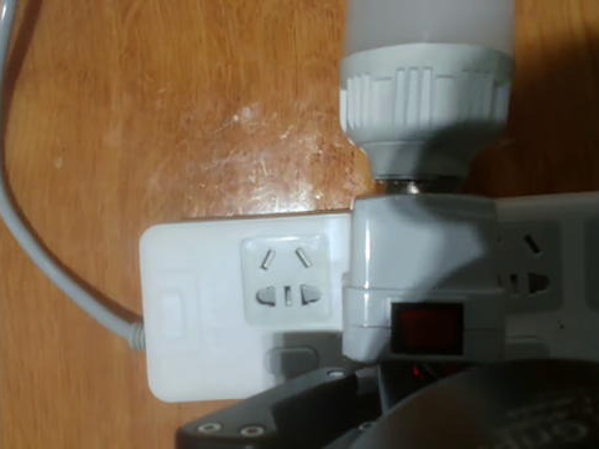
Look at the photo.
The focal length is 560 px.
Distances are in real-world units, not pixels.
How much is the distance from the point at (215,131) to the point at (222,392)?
11.2 cm.
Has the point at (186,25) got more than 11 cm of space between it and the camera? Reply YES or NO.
YES.
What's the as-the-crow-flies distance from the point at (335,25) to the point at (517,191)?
10.7 cm.
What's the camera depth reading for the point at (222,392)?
22.5 cm.
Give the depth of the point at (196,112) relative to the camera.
25.4 cm.
